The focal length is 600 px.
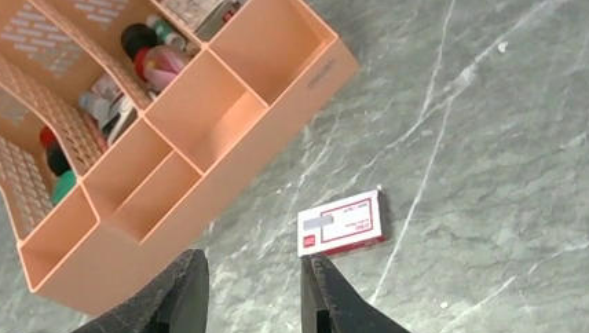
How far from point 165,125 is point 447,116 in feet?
0.776

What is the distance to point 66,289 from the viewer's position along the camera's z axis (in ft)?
1.593

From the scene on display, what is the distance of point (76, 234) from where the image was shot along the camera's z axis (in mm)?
533

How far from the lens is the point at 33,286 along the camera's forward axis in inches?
18.90

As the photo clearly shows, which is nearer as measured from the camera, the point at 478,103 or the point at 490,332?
the point at 490,332

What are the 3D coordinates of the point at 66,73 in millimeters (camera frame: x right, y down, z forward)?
(-275, -111, 714)

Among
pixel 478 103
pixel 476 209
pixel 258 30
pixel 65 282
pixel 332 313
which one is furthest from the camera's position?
pixel 258 30

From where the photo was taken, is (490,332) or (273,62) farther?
(273,62)

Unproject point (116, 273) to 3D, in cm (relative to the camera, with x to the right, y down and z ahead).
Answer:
(-15.3, 9.2, 50.4)

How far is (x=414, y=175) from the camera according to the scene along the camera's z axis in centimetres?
44.3

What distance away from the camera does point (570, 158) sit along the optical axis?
387 mm

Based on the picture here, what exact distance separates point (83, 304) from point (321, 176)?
0.232 m

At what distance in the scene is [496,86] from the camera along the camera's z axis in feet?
1.460

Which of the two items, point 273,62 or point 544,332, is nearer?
point 544,332

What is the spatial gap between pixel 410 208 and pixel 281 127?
14.3 cm

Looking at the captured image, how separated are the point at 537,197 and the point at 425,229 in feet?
0.246

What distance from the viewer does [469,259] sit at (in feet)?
1.271

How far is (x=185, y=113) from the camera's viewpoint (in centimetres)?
53.1

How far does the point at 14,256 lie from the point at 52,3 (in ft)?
0.958

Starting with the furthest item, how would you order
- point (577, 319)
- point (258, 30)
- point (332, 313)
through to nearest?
point (258, 30), point (577, 319), point (332, 313)

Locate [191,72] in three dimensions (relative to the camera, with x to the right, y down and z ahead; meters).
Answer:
(-0.089, -0.081, 0.515)

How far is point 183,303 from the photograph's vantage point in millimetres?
114

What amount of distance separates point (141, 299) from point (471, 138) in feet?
1.184
